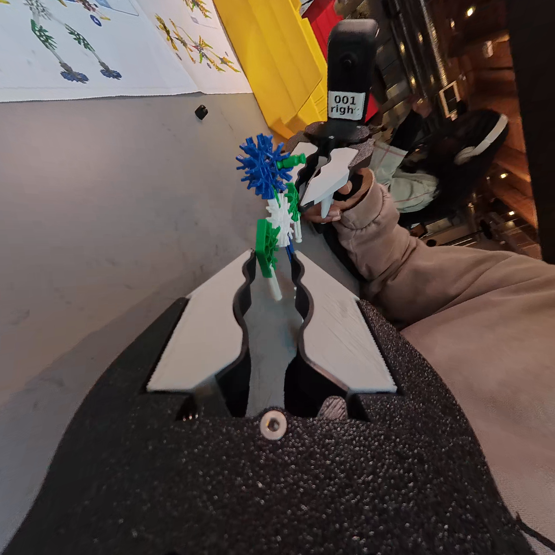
Along the camera's viewing axis, the grey table located at (120, 210) is 13 centimeters out.
Along the camera's viewing axis, pixel (8, 279) is 9 centimeters out.
Along the camera's viewing axis, pixel (445, 301) is 39 centimeters out.
Between pixel (3, 73) and pixel (305, 482), the one more in the foreground is pixel (305, 482).
The nearer to the camera, of pixel (525, 219) and pixel (3, 504), is pixel (3, 504).
The straight-line distance between pixel (305, 482) and the grey table located at (120, 210) is 15 centimeters.
